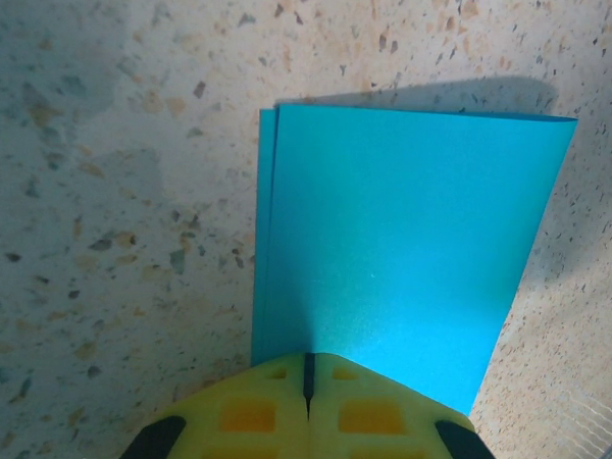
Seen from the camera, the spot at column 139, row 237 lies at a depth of 0.061 m.
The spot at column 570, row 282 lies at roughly 0.181 m from the camera.
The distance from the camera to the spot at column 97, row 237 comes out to 0.057 m.
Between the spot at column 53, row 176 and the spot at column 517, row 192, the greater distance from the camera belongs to the spot at column 517, row 192.
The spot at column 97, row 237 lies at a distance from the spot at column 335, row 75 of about 0.047 m.
